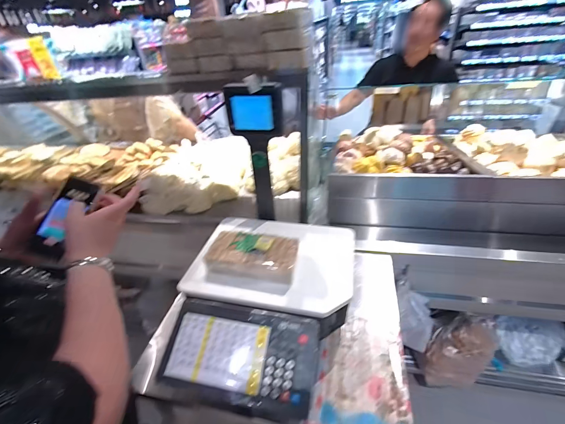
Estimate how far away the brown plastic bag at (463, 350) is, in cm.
108.5
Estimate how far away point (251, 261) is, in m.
0.641
